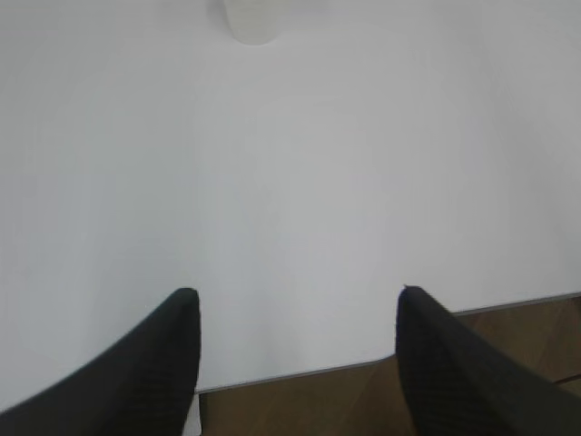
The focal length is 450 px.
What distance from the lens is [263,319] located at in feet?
1.094

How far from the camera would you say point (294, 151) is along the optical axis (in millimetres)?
404

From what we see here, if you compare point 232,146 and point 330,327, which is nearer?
point 330,327

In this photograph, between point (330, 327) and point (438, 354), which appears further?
point (330, 327)

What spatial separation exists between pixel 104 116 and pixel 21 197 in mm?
101

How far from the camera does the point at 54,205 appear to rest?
375 millimetres

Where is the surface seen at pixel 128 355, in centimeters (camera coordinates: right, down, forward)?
(-3.1, 2.9, 8.5)

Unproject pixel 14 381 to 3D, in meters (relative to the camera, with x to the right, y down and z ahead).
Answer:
(-0.191, 0.123, 0.311)

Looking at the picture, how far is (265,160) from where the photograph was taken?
39.9 centimetres

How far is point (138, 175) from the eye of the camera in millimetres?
389

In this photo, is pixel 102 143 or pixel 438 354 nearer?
pixel 438 354

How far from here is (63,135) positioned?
0.408 metres

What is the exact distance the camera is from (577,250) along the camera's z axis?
0.362 meters

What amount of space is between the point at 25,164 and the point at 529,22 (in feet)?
1.705

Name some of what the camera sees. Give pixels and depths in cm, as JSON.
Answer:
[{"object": "paper cup", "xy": [251, 19], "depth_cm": 43.1}]

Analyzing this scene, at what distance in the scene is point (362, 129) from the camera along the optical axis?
41.6 cm

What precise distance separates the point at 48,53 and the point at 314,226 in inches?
12.77

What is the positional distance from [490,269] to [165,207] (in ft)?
0.877
